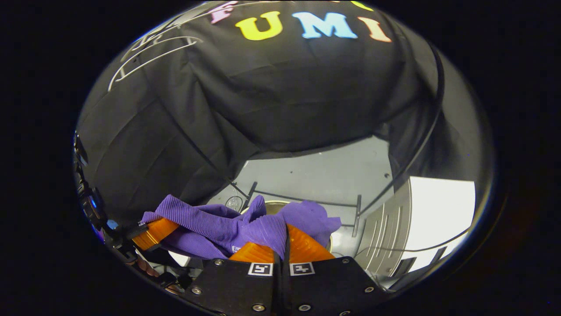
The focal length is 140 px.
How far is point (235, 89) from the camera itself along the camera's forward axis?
0.899m

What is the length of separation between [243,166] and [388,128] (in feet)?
5.061

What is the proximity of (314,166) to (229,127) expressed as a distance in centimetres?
82.7

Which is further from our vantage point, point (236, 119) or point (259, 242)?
point (236, 119)

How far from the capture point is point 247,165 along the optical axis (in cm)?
147.2

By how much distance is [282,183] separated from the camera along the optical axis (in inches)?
46.98

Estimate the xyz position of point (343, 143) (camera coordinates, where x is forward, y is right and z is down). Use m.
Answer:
(1.264, 0.606, -0.197)

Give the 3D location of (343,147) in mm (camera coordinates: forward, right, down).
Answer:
(1224, 580, -144)

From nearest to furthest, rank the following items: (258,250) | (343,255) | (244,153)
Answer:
(258,250) < (343,255) < (244,153)

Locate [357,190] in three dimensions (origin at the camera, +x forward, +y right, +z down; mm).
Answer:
(925, 568, 246)

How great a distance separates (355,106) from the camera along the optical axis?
3.047 feet

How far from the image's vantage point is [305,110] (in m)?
1.010

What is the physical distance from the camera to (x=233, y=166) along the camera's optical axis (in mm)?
1472

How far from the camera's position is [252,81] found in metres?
0.853

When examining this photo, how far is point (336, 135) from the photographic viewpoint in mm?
1187

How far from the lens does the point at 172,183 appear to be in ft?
3.172

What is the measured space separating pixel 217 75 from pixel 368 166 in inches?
57.40

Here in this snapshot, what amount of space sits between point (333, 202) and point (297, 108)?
0.833 meters

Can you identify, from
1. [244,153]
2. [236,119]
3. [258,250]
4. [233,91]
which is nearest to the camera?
[258,250]

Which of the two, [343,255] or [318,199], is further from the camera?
[318,199]

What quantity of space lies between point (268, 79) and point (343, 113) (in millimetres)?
651

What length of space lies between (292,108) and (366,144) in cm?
78.7
